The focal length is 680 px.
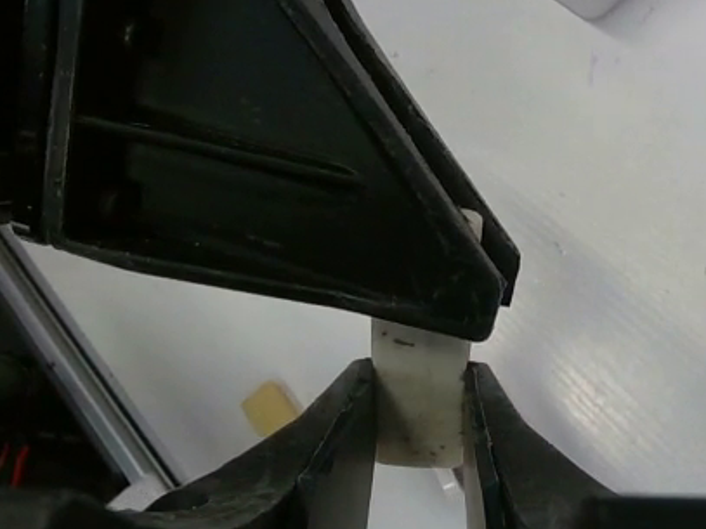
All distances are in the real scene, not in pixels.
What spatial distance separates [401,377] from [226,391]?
277mm

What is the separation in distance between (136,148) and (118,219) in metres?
0.013

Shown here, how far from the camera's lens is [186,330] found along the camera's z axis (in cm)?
42.8

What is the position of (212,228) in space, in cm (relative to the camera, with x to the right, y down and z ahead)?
(-2.6, -0.7, 13.3)

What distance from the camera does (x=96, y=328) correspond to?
45.4 cm

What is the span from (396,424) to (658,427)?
8.55 inches

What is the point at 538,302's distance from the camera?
353 mm

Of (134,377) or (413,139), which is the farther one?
(134,377)

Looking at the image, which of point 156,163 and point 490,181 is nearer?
point 156,163

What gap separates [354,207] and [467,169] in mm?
279

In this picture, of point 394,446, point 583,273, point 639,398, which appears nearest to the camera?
point 394,446

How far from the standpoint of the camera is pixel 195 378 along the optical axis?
0.415m

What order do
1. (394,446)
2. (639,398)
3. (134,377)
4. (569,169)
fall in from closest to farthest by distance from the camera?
(394,446) → (639,398) → (569,169) → (134,377)

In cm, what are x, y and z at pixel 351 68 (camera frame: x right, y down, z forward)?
(0.0, -3.4, 12.1)

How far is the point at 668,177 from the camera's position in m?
0.349

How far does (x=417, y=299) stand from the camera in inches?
5.08

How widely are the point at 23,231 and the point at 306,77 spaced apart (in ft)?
0.189

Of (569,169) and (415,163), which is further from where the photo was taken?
(569,169)

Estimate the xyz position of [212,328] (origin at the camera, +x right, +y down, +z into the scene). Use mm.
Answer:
(-83, 39, 422)

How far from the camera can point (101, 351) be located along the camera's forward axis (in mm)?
447

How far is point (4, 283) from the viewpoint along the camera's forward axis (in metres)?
0.485

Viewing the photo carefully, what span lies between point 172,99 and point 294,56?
0.024m

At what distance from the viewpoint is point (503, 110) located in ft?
1.307
